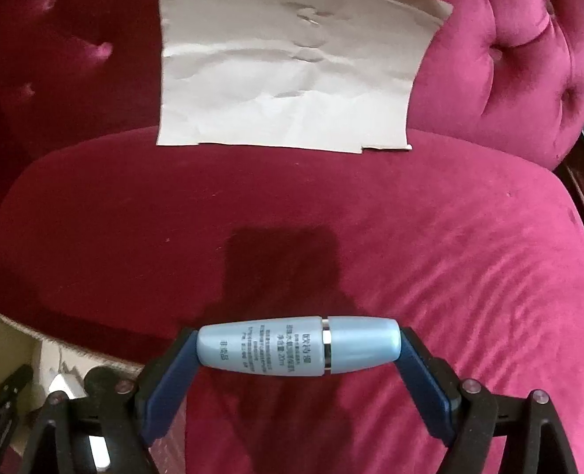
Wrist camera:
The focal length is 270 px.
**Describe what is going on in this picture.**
A gripper's two jaws hold a pale blue tube-shaped bottle with a silver band and printed text sideways above a deep pink, velvet-like seat. Behind it, a creased off-white sheet leans against the tufted backrest. Part of the floor and a few unclear objects show at the lower left.

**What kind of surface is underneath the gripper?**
It is the cushioned seat of a deep pink, velvet-like chair or sofa.

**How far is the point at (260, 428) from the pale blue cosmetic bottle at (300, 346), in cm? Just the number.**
12.8

